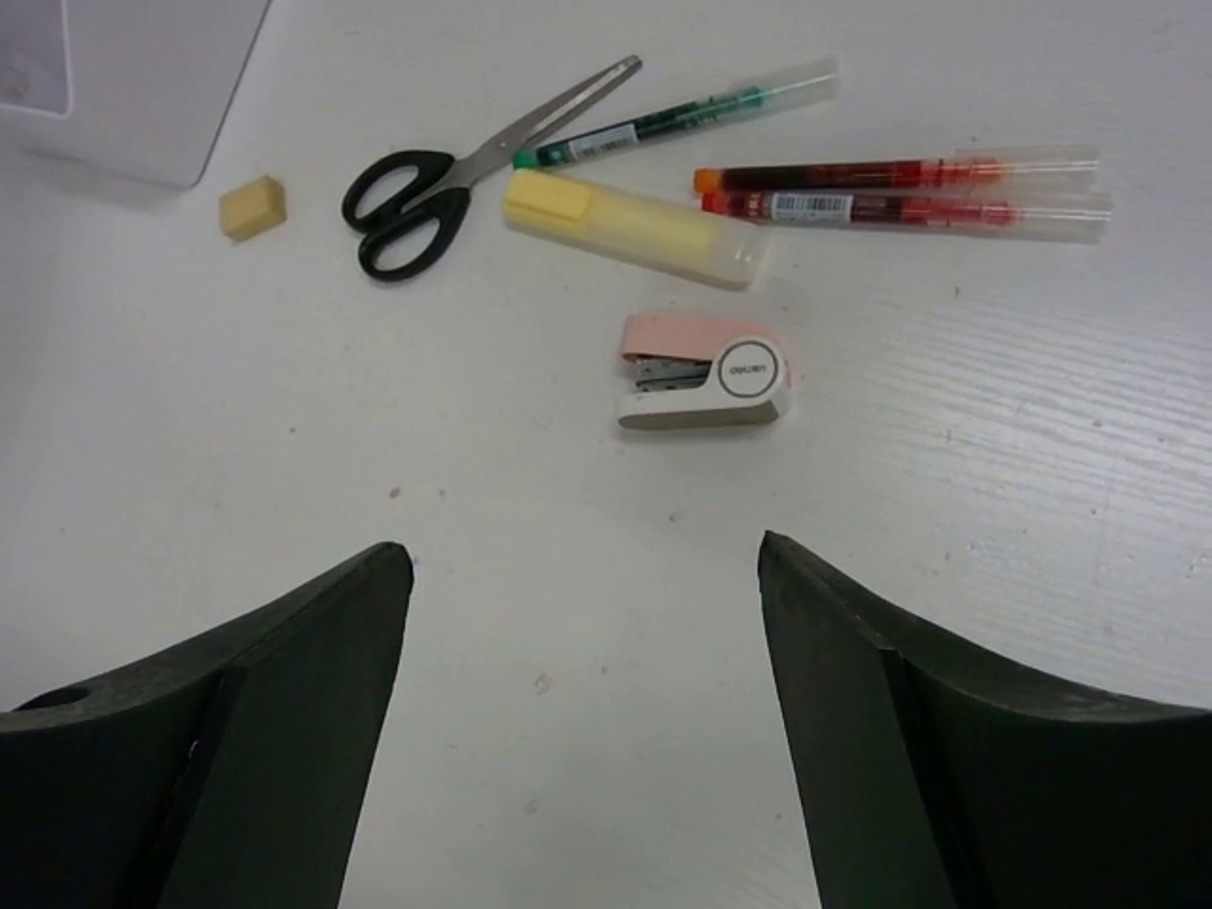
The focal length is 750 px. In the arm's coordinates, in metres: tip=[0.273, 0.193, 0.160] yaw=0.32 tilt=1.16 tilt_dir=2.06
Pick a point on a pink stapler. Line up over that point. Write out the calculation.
Pink stapler: pixel (705, 370)
Spot straight below the gripper: (730, 600)
Gap right in the picture ≈ 0.000 m
Gap up in the picture ≈ 0.080 m
Picture right, in the arm's axes = (cos(yaw), sin(yaw)) = (cos(0.32), sin(0.32)) = (0.949, 0.315)
Picture up, in the arm's axes = (-sin(yaw), cos(yaw)) = (-0.315, 0.949)
Move = gap right × picture right + gap up × picture up = 0.000 × (0.949, 0.315) + 0.080 × (-0.315, 0.949) = (-0.025, 0.076) m
Goal = tip + move = (0.273, 0.193) + (-0.025, 0.076) = (0.248, 0.269) m
Distance to move = √((-0.025)² + 0.076²) = 0.080 m
Already lined up (within 0.02 m)? 0.080 ≥ 0.02, so no
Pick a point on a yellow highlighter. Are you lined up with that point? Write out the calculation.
Yellow highlighter: pixel (591, 216)
Spot straight below the gripper: (730, 600)
Gap right in the picture ≈ -0.045 m
Gap up in the picture ≈ 0.155 m
Picture right, in the arm's axes = (cos(yaw), sin(yaw)) = (cos(0.32), sin(0.32)) = (0.949, 0.315)
Picture up, in the arm's axes = (-sin(yaw), cos(yaw)) = (-0.315, 0.949)
Move = gap right × picture right + gap up × picture up = -0.045 × (0.949, 0.315) + 0.155 × (-0.315, 0.949) = (-0.092, 0.133) m
Goal = tip + move = (0.273, 0.193) + (-0.092, 0.133) = (0.181, 0.326) m
Distance to move = √((-0.092)² + 0.133²) = 0.162 m
Lined up (within 0.02 m)? 0.162 ≥ 0.02, so no
